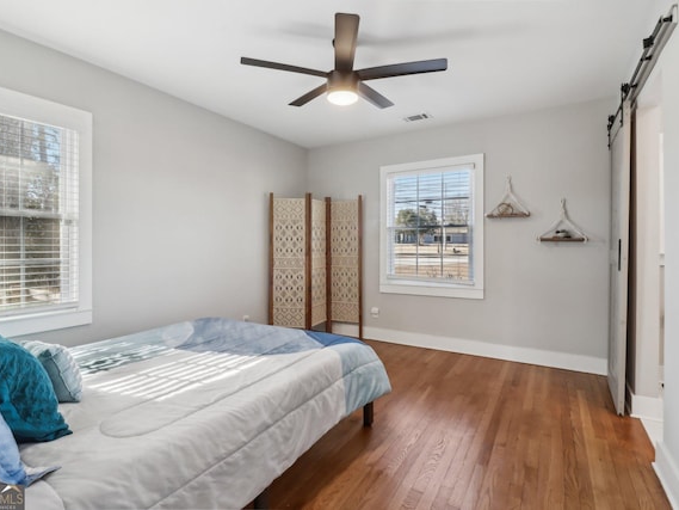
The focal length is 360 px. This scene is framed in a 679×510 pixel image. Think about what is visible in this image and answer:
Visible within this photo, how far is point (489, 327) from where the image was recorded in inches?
161

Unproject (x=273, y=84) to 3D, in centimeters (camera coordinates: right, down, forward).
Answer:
(-59, -153, 317)

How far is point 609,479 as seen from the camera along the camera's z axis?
6.43 ft

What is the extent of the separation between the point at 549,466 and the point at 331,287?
3.26 m

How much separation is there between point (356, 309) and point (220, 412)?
345cm

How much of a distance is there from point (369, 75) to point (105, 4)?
1.66m

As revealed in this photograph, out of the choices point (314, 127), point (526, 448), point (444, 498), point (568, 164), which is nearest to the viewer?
point (444, 498)

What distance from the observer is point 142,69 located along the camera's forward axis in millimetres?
2908

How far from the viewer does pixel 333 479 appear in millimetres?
1923

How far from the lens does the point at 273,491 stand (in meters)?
1.83

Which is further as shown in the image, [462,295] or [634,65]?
[462,295]

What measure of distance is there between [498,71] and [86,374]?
3595 mm

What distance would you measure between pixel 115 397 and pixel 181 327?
128 cm

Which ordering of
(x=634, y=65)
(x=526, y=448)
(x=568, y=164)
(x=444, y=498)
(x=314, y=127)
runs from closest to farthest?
(x=444, y=498) → (x=526, y=448) → (x=634, y=65) → (x=568, y=164) → (x=314, y=127)

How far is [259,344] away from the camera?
247cm

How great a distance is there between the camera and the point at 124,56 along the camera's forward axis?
2704mm

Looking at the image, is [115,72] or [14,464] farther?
[115,72]

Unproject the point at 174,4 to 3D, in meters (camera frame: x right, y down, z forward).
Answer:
(-1.00, -1.52, 2.13)

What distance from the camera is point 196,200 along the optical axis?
144 inches

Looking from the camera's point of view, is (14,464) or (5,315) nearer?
(14,464)

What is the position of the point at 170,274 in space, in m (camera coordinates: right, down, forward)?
(-1.65, 0.18, 3.41)

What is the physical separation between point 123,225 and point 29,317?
959 millimetres

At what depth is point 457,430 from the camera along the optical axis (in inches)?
96.6
